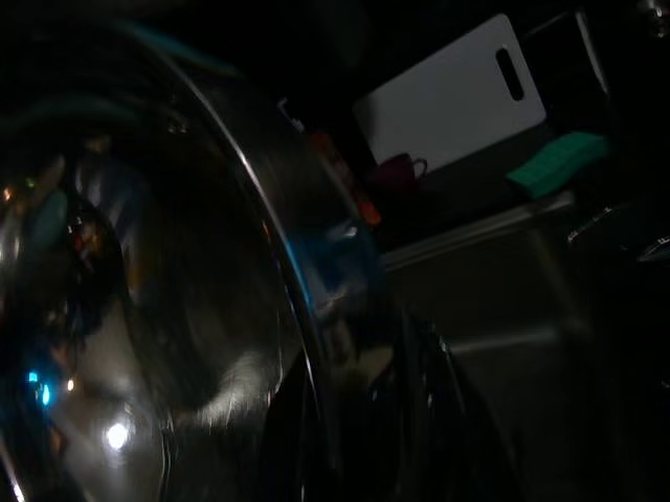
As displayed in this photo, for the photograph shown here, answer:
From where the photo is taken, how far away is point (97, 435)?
16.5 cm

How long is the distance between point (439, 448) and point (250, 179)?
0.053 metres

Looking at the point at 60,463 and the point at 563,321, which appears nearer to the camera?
the point at 60,463

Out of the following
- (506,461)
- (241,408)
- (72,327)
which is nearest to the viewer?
(506,461)

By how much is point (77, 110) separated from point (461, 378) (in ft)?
0.417

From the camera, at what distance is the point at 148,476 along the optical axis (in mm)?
156

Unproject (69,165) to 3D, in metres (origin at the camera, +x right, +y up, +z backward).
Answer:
(-0.090, 0.028, -0.140)

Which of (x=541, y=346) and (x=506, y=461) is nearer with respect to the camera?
(x=506, y=461)

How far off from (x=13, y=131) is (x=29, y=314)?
0.072 meters

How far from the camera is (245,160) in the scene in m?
0.064

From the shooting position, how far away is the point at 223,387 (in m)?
0.138

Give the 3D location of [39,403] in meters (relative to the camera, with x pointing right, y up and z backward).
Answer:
(-0.119, -0.062, -0.167)

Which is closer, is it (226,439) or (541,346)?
(226,439)

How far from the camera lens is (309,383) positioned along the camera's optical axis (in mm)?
73

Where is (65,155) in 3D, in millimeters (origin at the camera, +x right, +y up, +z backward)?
(-90, 31, -138)

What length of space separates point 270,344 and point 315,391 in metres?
0.051

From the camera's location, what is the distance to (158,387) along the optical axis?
15.4 centimetres

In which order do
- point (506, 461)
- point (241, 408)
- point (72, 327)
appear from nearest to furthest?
1. point (506, 461)
2. point (241, 408)
3. point (72, 327)

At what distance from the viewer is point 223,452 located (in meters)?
0.136

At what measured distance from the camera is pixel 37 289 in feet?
0.524

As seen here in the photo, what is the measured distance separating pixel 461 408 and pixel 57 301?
0.157 m

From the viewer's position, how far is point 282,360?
11.7cm
